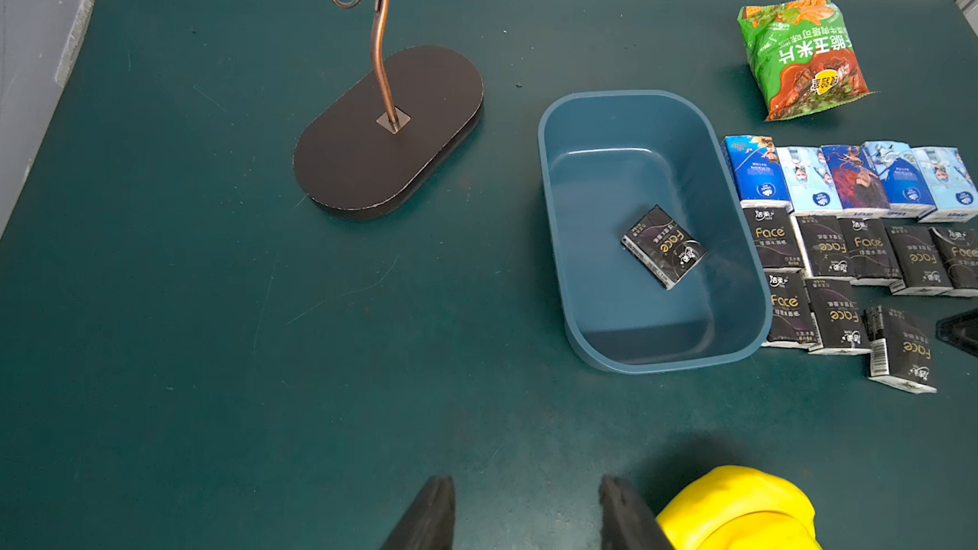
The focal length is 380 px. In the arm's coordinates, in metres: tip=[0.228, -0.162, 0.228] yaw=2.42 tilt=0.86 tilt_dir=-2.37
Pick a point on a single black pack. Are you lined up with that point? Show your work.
Single black pack: pixel (901, 349)
Going straight down, the gripper lands at: (507, 470)
Gap right in the image ≈ 0.340 m
Gap up in the image ≈ 0.087 m
Image right, in the arm's axes = (cos(yaw), sin(yaw)) = (cos(2.42), sin(2.42)) = (-0.751, 0.661)
Image up, in the arm's axes = (-sin(yaw), cos(yaw)) = (-0.661, -0.751)
Move = gap right × image right + gap up × image up = 0.340 × (-0.751, 0.661) + 0.087 × (-0.661, -0.751) = (-0.313, 0.159) m
Goal = tip + move = (0.228, -0.162) + (-0.313, 0.159) = (-0.085, -0.003) m
Distance to move = √((-0.313)² + 0.159²) = 0.351 m
Lined up (within 0.02 m)? 0.351 ≥ 0.02, so no
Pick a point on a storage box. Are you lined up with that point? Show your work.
Storage box: pixel (625, 95)
Going straight down, the gripper lands at: (507, 470)
Gap right in the image ≈ 0.103 m
Gap up in the image ≈ 0.297 m
Image right, in the arm's axes = (cos(yaw), sin(yaw)) = (cos(2.42), sin(2.42)) = (-0.751, 0.661)
Image up, in the arm's axes = (-sin(yaw), cos(yaw)) = (-0.661, -0.751)
Move = gap right × image right + gap up × image up = 0.103 × (-0.751, 0.661) + 0.297 × (-0.661, -0.751) = (-0.274, -0.155) m
Goal = tip + move = (0.228, -0.162) + (-0.274, -0.155) = (-0.046, -0.317) m
Distance to move = √((-0.274)² + (-0.155)²) = 0.315 m
Lined up (within 0.02 m)? 0.315 ≥ 0.02, so no
